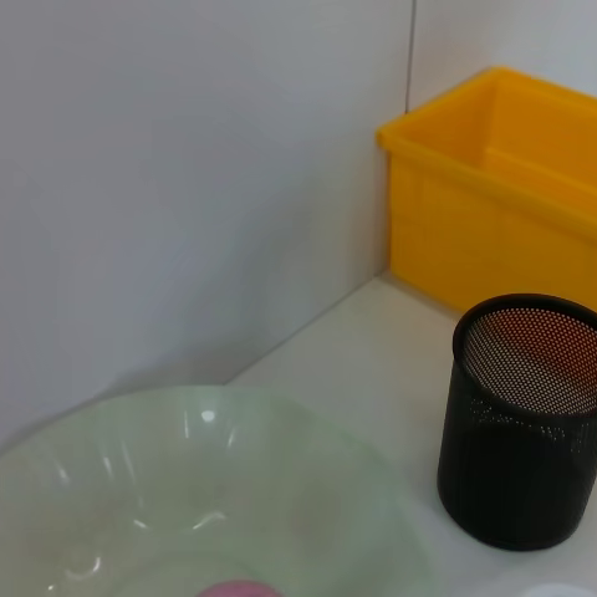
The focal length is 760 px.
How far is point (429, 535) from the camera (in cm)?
39.2
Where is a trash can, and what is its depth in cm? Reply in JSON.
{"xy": [521, 212], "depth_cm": 43.6}
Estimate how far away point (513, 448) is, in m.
0.341
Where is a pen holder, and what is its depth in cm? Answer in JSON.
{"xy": [536, 417], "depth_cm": 32.1}
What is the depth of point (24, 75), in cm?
28.5
